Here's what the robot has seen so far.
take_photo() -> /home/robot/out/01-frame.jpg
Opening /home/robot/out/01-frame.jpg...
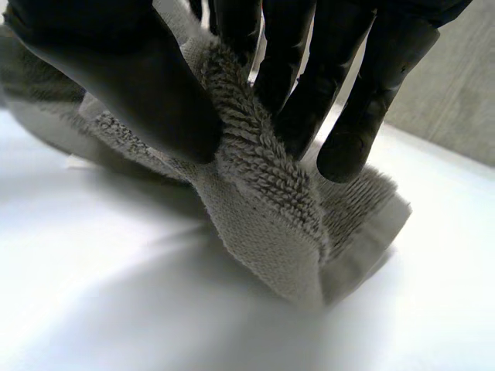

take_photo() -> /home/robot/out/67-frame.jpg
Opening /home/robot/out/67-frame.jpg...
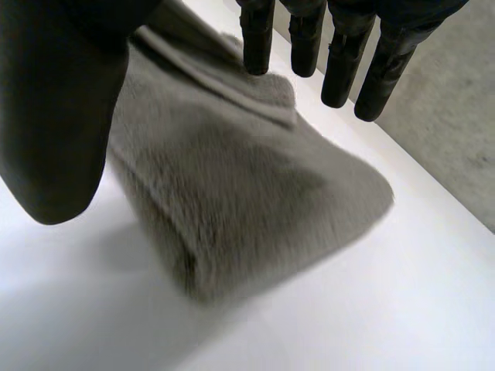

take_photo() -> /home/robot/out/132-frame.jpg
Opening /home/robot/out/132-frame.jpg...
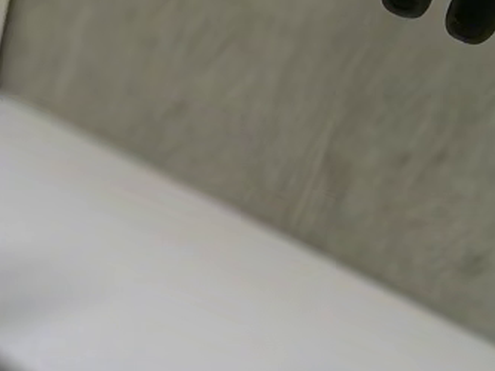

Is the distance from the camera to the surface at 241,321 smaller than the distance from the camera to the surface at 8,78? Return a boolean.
True
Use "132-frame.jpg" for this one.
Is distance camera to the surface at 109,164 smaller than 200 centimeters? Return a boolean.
True
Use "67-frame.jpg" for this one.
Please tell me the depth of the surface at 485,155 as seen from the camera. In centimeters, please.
Looks like 51.9 centimeters.
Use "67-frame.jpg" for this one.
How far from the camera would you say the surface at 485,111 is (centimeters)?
Around 51.1 centimeters.
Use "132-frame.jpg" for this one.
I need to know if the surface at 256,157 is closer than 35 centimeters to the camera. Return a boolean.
False
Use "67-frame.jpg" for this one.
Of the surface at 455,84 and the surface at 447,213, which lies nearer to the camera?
The surface at 447,213 is nearer.
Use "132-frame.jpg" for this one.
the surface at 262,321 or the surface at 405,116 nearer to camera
Looks like the surface at 262,321.
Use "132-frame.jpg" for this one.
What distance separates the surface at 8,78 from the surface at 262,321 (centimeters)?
About 66.0 centimeters, straight-line.
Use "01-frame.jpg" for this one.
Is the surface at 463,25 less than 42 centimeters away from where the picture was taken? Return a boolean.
False
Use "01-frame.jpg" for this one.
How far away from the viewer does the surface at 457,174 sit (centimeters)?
It's about 46.6 centimeters away.
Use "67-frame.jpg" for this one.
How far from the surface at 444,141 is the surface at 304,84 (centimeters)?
Just about 28.0 centimeters.
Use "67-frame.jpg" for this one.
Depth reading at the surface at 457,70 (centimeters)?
53.0 centimeters from the camera.
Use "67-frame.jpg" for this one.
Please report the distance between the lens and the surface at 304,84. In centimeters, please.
Maybe 54.1 centimeters.
